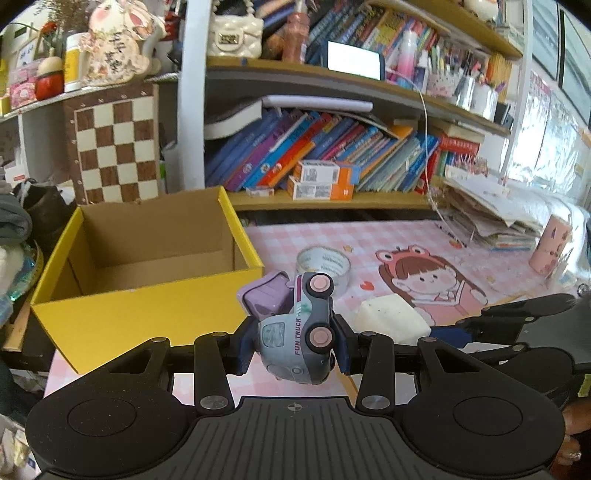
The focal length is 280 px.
depth from camera for the table located at (388, 236)
=> approximately 59.1 cm
What is the depth value of the spot at pixel (222, 84)?
=> approximately 61.3 cm
Please tell me whether the spot at pixel (196, 353) or the yellow box located at (148, 314) is farther from the camera.
=> the yellow box located at (148, 314)
Quick one: depth of the grey toy truck located at (297, 334)?
=> approximately 12.1 cm
Tell me whether the chessboard located at (115, 148) is closer to the camera than the spot at pixel (244, 151). Yes or no?
=> yes
